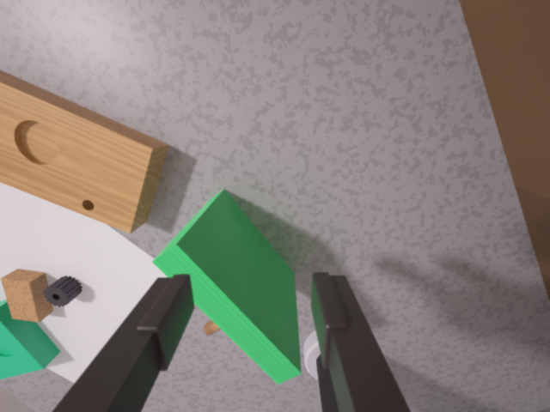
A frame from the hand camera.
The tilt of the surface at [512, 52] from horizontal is 90°.
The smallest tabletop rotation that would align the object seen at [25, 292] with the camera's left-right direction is 82°.
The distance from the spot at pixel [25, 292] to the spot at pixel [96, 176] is 20 cm.
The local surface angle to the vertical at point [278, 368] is 90°.
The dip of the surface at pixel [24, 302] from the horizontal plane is 0°.
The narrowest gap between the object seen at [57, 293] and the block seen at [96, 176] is 12 cm.
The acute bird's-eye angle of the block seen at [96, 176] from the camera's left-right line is 24°.
